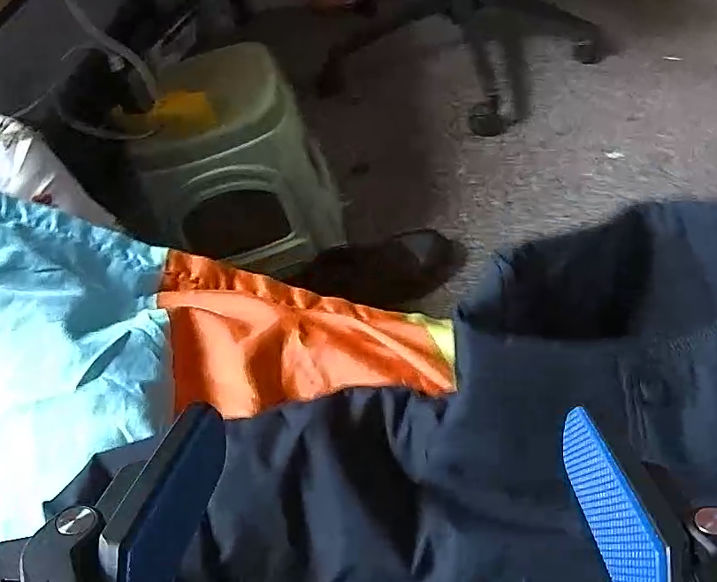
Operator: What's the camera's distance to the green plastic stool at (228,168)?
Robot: 62.8 centimetres.
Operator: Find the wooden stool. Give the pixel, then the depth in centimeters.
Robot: This image doesn't seem to have a wooden stool in it.
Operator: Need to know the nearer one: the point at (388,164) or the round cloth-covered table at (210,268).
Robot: I can't tell, because I don't see any round cloth-covered table.
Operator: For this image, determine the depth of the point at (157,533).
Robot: 7.5 centimetres.
